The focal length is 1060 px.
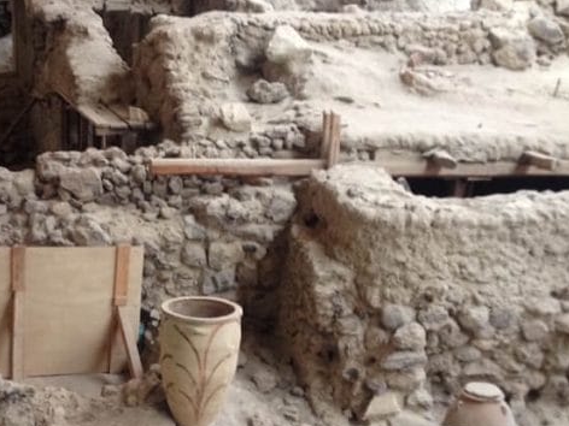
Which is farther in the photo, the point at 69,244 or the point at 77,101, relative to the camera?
the point at 77,101

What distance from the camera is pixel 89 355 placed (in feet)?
25.8

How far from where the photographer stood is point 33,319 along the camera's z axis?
7.67 metres

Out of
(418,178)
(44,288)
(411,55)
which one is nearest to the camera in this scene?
(44,288)

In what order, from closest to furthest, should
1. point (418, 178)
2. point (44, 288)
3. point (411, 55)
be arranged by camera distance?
point (44, 288), point (418, 178), point (411, 55)

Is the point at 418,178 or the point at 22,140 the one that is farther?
the point at 22,140

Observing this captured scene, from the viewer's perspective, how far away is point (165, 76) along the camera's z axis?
9552 millimetres

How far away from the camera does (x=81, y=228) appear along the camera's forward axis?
798cm

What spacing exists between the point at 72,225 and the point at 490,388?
10.7 ft

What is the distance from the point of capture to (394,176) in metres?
9.07

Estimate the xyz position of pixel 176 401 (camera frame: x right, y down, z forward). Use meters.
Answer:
(-0.72, 1.26, 7.04)

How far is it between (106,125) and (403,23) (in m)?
3.50

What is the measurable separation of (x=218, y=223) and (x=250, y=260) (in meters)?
0.41

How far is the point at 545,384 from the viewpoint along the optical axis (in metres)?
7.92

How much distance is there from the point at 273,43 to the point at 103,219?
8.95 ft

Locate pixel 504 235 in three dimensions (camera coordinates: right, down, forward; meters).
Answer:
(1.55, 0.17, 7.84)

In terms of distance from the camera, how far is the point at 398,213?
25.1 feet

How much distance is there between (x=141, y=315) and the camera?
26.9 ft

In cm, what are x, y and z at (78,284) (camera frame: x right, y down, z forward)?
(-152, 53, 775)

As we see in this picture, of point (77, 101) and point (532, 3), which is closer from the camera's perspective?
point (77, 101)

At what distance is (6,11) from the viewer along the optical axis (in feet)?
53.2

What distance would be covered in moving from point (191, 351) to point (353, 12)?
19.4 feet

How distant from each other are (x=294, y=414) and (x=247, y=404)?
1.14 feet
